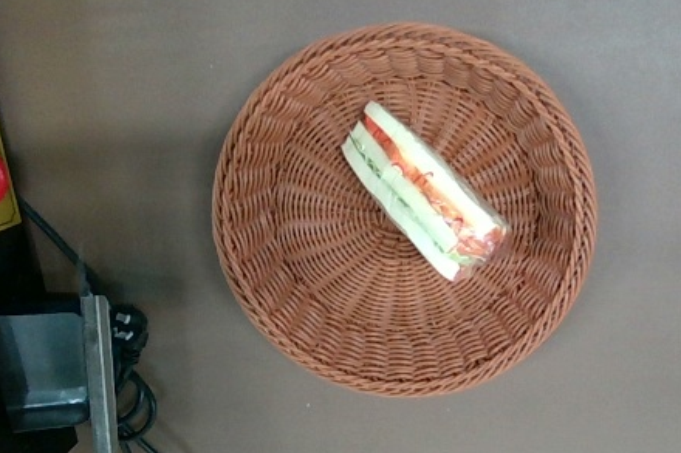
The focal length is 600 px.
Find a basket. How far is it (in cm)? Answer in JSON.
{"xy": [284, 223], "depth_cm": 50.8}
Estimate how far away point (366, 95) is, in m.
0.469
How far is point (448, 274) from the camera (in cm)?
39.4
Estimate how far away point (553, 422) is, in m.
0.569
